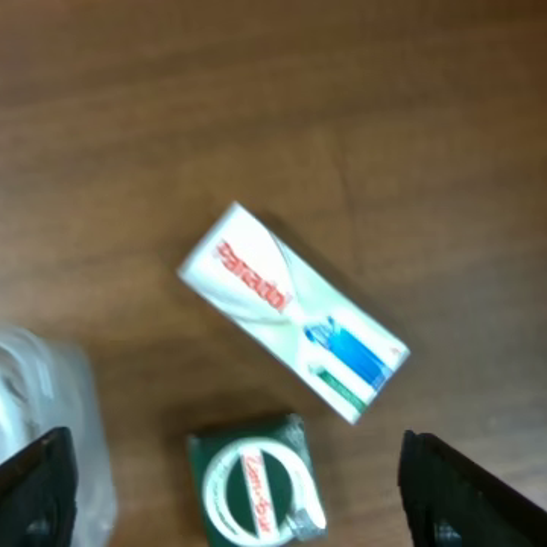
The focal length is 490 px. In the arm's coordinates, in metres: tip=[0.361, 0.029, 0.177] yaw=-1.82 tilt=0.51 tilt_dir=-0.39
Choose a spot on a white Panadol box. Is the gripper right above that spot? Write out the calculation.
White Panadol box: pixel (243, 271)
Where the gripper would land: (226, 358)
Offset right in the picture ≈ 0.007 m
Offset up in the picture ≈ 0.048 m
Picture right, in the arm's axes = (cos(yaw), sin(yaw)) = (cos(-1.82), sin(-1.82)) = (-0.247, -0.969)
Picture up, in the arm's axes = (-sin(yaw), cos(yaw)) = (0.969, -0.247)
Move = offset right × picture right + offset up × picture up = 0.007 × (-0.247, -0.969) + 0.048 × (0.969, -0.247) = (0.045, -0.019) m
Goal = tip + move = (0.361, 0.029) + (0.045, -0.019) = (0.406, 0.010) m
Distance to move = √(0.045² + (-0.019)²) = 0.049 m
Lined up (within 0.02 m)? 0.049 ≥ 0.02, so no
